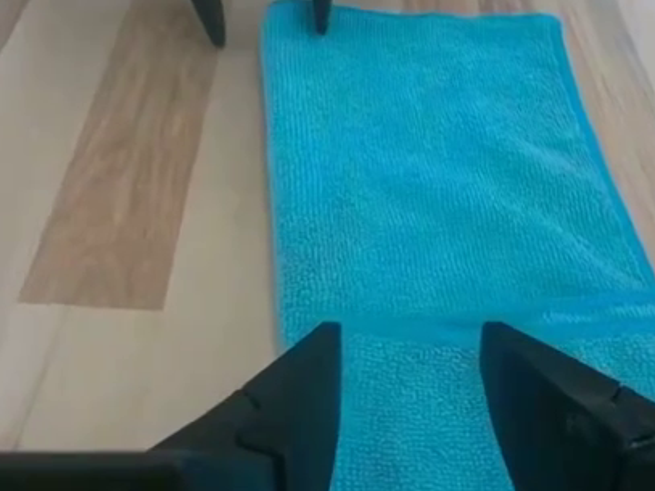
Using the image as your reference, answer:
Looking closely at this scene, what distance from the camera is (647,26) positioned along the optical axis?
0.942ft

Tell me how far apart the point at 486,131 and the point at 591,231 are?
6.3 cm

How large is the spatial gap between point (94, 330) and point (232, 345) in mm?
44

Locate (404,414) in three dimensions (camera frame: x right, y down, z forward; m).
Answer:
(0.024, 0.053, 0.163)

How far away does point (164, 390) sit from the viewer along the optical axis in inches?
6.43

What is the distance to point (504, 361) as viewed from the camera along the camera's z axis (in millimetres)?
90

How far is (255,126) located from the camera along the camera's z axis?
0.730 feet

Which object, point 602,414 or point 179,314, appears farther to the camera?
point 179,314

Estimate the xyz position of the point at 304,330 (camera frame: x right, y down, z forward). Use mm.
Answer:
(-7, 28, 175)

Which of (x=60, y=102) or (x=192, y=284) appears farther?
(x=60, y=102)

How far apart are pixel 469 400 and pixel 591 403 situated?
104 millimetres

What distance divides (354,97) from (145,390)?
147mm

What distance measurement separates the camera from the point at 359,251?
0.630ft

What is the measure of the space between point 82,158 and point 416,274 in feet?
0.440

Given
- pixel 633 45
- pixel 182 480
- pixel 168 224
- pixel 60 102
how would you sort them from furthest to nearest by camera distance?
1. pixel 633 45
2. pixel 60 102
3. pixel 168 224
4. pixel 182 480

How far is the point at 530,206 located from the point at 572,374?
5.67 inches

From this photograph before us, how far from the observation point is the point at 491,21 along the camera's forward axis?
0.272m

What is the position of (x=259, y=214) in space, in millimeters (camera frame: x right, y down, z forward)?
(-25, -11, 200)

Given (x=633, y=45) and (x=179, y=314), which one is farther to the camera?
(x=633, y=45)

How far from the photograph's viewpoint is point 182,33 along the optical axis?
24.9 cm

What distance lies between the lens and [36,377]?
0.163m

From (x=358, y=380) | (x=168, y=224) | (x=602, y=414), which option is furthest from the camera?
(x=168, y=224)

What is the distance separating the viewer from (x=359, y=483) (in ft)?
0.495
